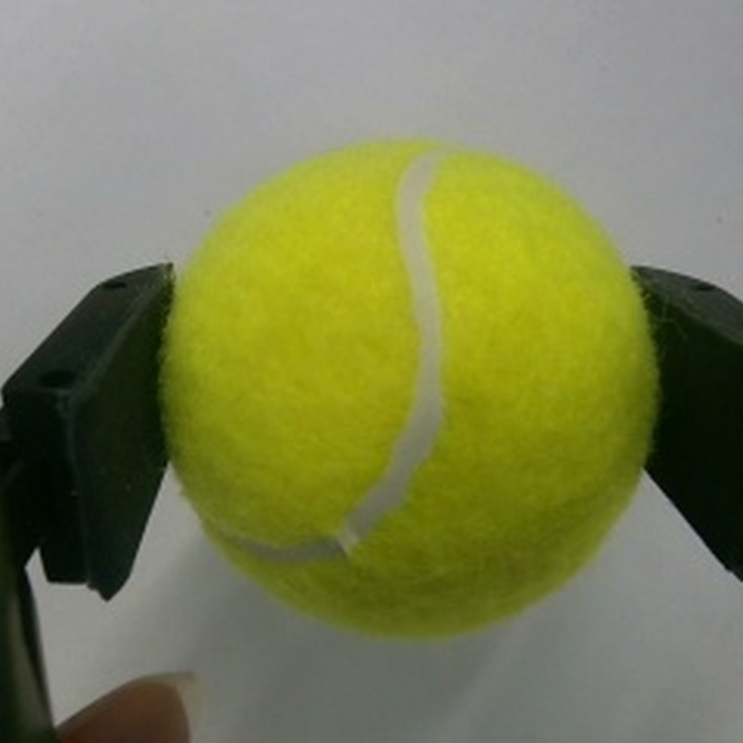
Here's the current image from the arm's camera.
> Before I pick it up, is the tennis ball wider than 10 centimetres? Yes or no?
no
> What's the camera depth reading for the tennis ball, in centimetres?
I'd say 7.9 centimetres.
